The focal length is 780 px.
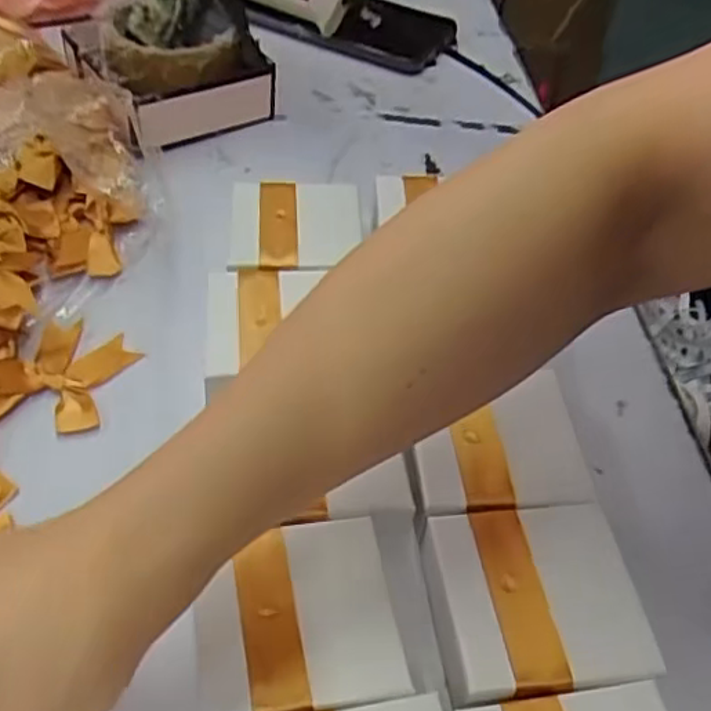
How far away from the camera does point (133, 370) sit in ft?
1.21

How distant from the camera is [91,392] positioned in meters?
0.35

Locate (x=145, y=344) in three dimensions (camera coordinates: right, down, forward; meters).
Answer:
(-0.103, -0.005, 0.379)

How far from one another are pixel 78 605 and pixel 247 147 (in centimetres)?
36.7

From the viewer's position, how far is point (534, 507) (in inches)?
12.03

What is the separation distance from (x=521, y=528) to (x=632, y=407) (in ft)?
0.38

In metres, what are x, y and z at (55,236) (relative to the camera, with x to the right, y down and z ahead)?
(-0.159, -0.062, 0.411)

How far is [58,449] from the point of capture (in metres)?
0.34

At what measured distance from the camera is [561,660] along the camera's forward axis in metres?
0.26

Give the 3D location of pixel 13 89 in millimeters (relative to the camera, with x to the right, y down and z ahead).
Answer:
(-187, -144, 430)

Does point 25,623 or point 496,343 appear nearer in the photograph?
point 25,623

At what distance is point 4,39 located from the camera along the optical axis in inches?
17.95

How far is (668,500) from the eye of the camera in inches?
13.71

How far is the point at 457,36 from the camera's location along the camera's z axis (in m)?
0.62

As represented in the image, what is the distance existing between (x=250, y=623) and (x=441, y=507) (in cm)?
8.8

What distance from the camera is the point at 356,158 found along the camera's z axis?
1.680 feet

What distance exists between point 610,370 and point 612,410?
2.1 cm

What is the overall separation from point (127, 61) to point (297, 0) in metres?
0.11

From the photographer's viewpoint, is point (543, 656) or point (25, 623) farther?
point (543, 656)

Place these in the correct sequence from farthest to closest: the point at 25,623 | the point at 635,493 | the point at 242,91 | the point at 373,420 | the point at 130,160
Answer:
the point at 242,91, the point at 130,160, the point at 635,493, the point at 373,420, the point at 25,623

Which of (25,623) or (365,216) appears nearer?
(25,623)

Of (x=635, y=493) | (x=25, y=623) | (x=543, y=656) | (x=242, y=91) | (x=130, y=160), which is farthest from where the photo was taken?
(x=242, y=91)

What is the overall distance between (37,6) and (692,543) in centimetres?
54.4
